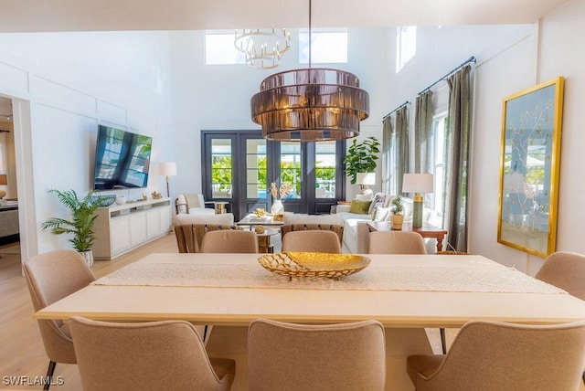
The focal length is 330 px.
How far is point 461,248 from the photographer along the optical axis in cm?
387

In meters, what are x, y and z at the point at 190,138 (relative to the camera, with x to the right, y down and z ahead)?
(-2.55, -1.43, 8.29)

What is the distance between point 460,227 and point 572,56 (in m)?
1.98

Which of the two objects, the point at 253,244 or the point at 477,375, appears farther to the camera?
the point at 253,244

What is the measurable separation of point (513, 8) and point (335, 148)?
5665 mm

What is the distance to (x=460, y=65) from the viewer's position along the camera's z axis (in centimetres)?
398

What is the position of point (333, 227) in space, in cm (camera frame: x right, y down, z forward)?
(43, 34, 348)

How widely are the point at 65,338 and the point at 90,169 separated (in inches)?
167

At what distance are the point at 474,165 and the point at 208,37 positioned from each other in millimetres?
6929

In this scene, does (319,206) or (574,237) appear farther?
(319,206)

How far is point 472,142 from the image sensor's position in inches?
151

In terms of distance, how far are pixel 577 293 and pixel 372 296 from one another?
3.73ft

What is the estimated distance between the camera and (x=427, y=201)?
17.4 feet

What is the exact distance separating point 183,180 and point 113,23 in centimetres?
562

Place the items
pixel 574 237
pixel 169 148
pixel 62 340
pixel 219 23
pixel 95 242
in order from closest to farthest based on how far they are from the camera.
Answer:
pixel 62 340
pixel 574 237
pixel 219 23
pixel 95 242
pixel 169 148

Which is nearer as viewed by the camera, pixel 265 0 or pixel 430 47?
pixel 265 0

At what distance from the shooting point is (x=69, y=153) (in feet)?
15.5

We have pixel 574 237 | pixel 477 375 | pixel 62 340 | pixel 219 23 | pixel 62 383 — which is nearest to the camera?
pixel 477 375

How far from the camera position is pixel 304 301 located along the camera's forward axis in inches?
58.4

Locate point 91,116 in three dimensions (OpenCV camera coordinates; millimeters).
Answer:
(-3113, -1227, 5137)

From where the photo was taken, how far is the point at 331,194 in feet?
27.7

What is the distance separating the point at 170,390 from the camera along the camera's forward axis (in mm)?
1138

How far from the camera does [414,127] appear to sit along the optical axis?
554 cm
